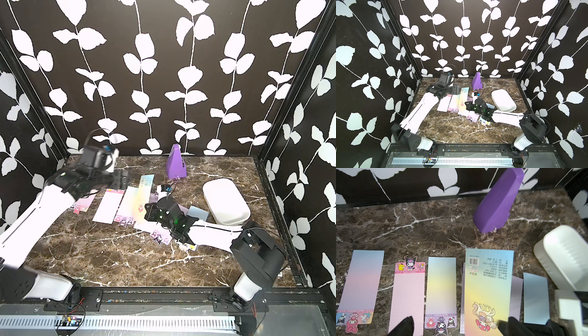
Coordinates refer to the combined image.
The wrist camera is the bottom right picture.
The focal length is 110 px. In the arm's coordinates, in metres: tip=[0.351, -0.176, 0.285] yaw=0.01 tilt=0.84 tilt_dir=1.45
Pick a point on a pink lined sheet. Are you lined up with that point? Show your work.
Pink lined sheet: at (407, 300)
Where the gripper would land, going straight down: (445, 308)
Offset right in the image: about -0.114 m
Offset up in the image: about 0.023 m
Image right, in the arm's axes = (cos(yaw), sin(yaw)) = (cos(0.01), sin(0.01)) = (1.000, 0.010)
Image up, in the arm's axes = (-sin(yaw), cos(yaw)) = (-0.010, 1.000)
Move = offset right * image right + offset up * image up = -0.114 * (1.000, 0.010) + 0.023 * (-0.010, 1.000) = (-0.114, 0.022) m
Goal = tip + move = (0.351, -0.176) + (-0.114, 0.022) = (0.237, -0.154) m
Distance to move = sqrt((-0.114)^2 + 0.022^2) = 0.116 m
Lined up (within 0.02 m)? 0.116 >= 0.02, so no
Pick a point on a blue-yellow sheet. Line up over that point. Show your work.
Blue-yellow sheet: at (441, 286)
Where the gripper would land, going straight down: (445, 308)
Offset right in the image: about -0.013 m
Offset up in the image: about 0.062 m
Image right, in the arm's axes = (cos(yaw), sin(yaw)) = (cos(0.01), sin(0.01)) = (1.000, 0.010)
Image up, in the arm's axes = (-sin(yaw), cos(yaw)) = (-0.010, 1.000)
Move = offset right * image right + offset up * image up = -0.013 * (1.000, 0.010) + 0.062 * (-0.010, 1.000) = (-0.014, 0.062) m
Goal = tip + move = (0.351, -0.176) + (-0.014, 0.062) = (0.337, -0.114) m
Distance to move = sqrt((-0.014)^2 + 0.062^2) = 0.064 m
Already lined up (within 0.02 m)? 0.064 >= 0.02, so no
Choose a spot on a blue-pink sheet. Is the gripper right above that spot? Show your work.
Blue-pink sheet: at (361, 282)
Where the gripper would land, going straight down: (445, 308)
Offset right in the image: about -0.256 m
Offset up in the image: about 0.072 m
Image right, in the arm's axes = (cos(yaw), sin(yaw)) = (cos(0.01), sin(0.01)) = (1.000, 0.010)
Image up, in the arm's axes = (-sin(yaw), cos(yaw)) = (-0.010, 1.000)
Move = offset right * image right + offset up * image up = -0.256 * (1.000, 0.010) + 0.072 * (-0.010, 1.000) = (-0.257, 0.069) m
Goal = tip + move = (0.351, -0.176) + (-0.257, 0.069) = (0.094, -0.107) m
Distance to move = sqrt((-0.257)^2 + 0.069^2) = 0.266 m
Lined up (within 0.02 m)? 0.266 >= 0.02, so no
